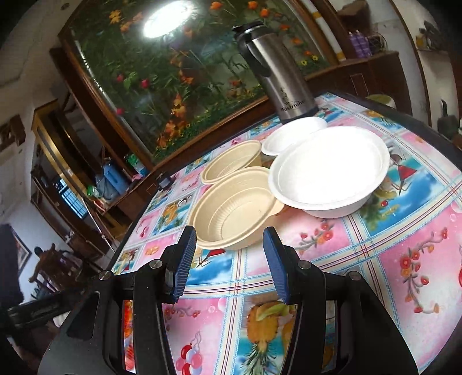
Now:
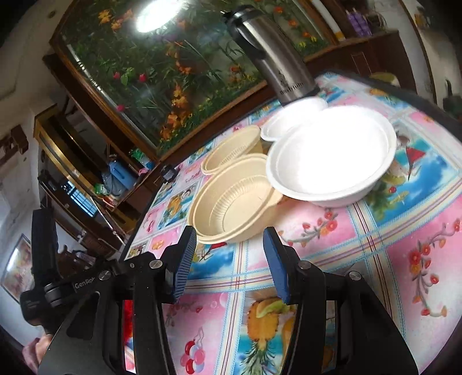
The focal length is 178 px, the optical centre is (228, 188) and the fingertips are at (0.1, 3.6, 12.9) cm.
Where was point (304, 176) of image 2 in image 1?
[302, 189]
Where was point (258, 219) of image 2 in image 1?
[257, 228]
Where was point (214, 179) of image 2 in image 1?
[214, 188]
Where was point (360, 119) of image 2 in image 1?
[356, 139]
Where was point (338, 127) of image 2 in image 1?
[336, 145]
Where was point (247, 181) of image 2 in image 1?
[246, 192]
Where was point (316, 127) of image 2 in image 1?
[315, 145]
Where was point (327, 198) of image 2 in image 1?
[325, 208]
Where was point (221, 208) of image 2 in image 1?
[220, 217]
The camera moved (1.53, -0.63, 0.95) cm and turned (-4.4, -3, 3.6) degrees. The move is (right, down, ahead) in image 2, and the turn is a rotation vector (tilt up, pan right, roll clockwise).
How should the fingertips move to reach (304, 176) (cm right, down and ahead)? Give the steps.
In image 1: (302, 189)
Lens distortion: small
Without the rotation = (302, 189) rotated by (4.4, 3, -3.6) degrees = (313, 170)
Shift in x = 313 - 304 = 9 px, too small to triangulate
Depth ≈ 20.5 cm
Right of the camera ≈ 9.4 cm
Down from the camera ≈ -1.4 cm
From the fingertips = (right, down, depth) - fingertips = (9.4, -1.4, 20.5) - (0.1, 3.6, 12.9) = (9.3, -5.0, 7.6) cm
Between the fingers? no
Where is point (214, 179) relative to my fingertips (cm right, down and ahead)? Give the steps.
In image 1: (214, 188)
Lens distortion: small
Without the rotation = (214, 188) rotated by (4.4, 3, -3.6) degrees = (223, 175)
Shift in x = 223 - 214 = 9 px, too small to triangulate
Depth ≈ 28.9 cm
Right of the camera = (x - centre x) · depth / focal length = (214 - 228) · 28.9 / 178 = -2.3 cm
Down from the camera = (y - centre y) · depth / focal length = (179 - 188) · 28.9 / 178 = -1.5 cm
From the fingertips = (right, down, depth) - fingertips = (-2.3, -1.5, 28.9) - (0.1, 3.6, 12.9) = (-2.4, -5.1, 16.0) cm
Between the fingers? no
